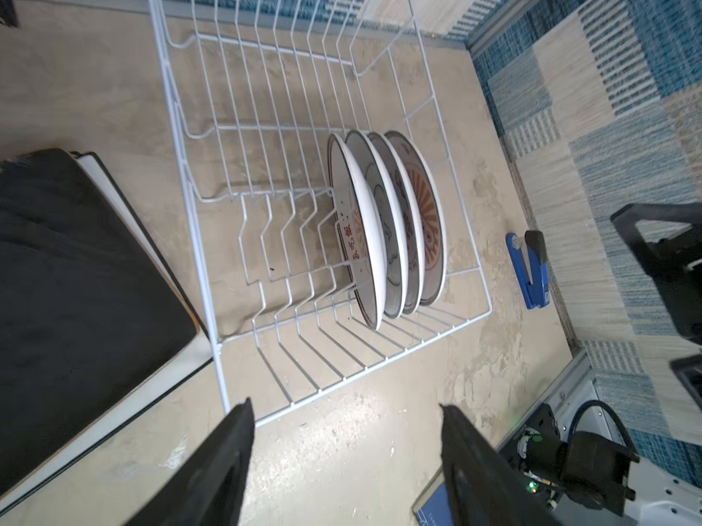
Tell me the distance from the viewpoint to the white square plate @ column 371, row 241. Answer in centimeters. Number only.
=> 23.0
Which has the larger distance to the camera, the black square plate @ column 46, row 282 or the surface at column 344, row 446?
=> surface at column 344, row 446
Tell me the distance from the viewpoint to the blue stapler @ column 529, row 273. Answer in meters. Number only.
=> 0.613
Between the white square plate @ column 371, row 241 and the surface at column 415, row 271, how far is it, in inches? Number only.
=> 2.5
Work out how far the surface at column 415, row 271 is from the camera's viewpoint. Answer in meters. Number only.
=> 0.271
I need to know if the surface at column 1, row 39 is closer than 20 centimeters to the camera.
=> no
